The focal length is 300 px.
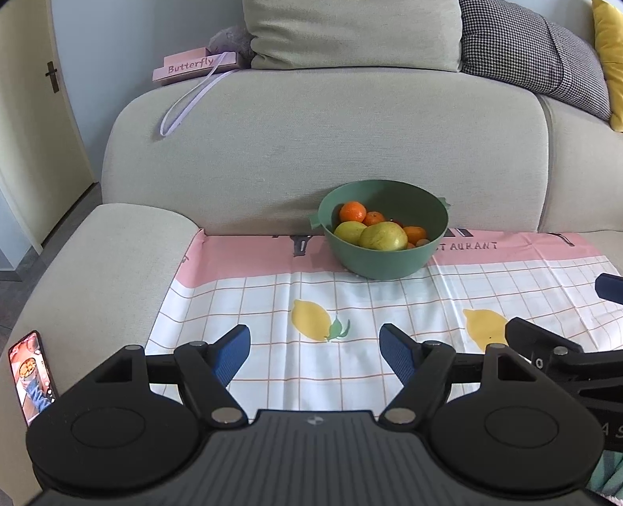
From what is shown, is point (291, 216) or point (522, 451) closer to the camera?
point (522, 451)

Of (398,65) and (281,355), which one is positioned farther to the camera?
(398,65)

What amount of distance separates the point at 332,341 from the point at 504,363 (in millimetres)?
293

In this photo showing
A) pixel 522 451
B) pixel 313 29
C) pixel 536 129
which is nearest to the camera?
pixel 522 451

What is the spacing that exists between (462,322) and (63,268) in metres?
0.633

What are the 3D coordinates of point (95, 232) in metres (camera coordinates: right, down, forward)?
(-0.410, -0.041, 0.446)

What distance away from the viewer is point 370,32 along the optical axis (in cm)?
41.4

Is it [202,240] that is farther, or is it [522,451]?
[202,240]

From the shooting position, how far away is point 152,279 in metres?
0.418

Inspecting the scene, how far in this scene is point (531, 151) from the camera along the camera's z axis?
46.3 centimetres

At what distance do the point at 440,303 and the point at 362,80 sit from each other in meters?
0.397

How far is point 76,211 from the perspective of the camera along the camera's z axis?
1.522m

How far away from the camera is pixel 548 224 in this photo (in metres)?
0.527

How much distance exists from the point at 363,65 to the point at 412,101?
116 mm

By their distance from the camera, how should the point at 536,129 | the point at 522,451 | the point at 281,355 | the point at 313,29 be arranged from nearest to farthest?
1. the point at 522,451
2. the point at 281,355
3. the point at 313,29
4. the point at 536,129

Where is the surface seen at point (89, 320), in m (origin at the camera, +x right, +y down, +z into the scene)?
(-0.317, 0.094, 0.324)

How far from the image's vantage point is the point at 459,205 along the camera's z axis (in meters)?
0.514

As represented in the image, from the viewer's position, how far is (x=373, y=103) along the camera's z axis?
0.457 metres

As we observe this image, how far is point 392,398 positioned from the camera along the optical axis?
294 millimetres

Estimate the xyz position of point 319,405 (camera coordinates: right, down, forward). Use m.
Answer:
(0.008, 0.170, 0.296)

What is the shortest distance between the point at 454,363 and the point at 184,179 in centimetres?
55.0

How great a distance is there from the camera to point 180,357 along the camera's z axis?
0.265 ft

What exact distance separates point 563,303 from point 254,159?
0.591 meters
